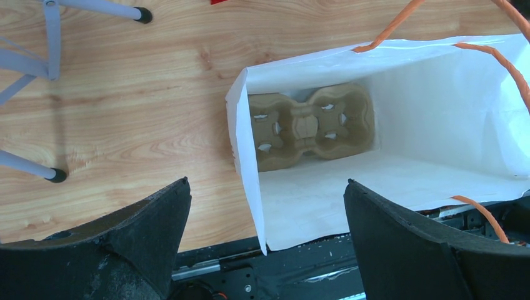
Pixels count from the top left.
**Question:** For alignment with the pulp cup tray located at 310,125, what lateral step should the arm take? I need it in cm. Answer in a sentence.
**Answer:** I need to move sideways to line up with the pulp cup tray located at 310,125, and the move is 6.3 cm right.

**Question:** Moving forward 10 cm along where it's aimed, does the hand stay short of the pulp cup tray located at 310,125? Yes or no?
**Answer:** yes

